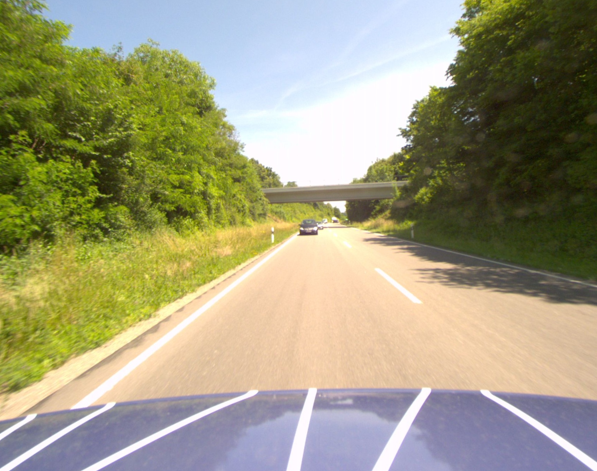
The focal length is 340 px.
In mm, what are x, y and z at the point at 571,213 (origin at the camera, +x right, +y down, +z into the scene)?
(12290, -978, 14535)

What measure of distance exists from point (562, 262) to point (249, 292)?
11.0 meters

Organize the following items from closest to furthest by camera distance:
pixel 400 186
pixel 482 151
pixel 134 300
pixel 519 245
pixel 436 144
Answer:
pixel 134 300 → pixel 519 245 → pixel 482 151 → pixel 436 144 → pixel 400 186

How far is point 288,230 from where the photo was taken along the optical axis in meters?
41.3

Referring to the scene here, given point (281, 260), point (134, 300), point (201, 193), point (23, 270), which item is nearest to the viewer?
point (134, 300)

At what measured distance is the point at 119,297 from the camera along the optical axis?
294 inches

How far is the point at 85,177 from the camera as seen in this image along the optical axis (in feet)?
35.2

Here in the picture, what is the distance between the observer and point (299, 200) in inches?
2345

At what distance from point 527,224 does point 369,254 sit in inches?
359

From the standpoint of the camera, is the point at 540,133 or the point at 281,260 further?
the point at 540,133

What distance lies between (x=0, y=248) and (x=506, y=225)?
20.9 m

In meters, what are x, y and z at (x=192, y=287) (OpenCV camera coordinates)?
(-2.57, 1.25, 8.39)

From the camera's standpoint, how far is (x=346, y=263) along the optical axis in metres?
12.2

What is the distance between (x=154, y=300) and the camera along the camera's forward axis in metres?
7.03

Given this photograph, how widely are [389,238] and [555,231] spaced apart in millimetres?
11532

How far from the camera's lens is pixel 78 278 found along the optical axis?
6.99 meters

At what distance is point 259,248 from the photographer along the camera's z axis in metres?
17.9

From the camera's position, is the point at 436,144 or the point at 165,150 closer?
the point at 165,150

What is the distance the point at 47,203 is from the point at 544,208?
2001cm

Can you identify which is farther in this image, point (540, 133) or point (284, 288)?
point (540, 133)

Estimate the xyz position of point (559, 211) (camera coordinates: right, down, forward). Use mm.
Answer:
(12206, -1125, 15144)

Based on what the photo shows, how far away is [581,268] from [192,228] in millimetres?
17666

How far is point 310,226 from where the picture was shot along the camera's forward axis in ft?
105
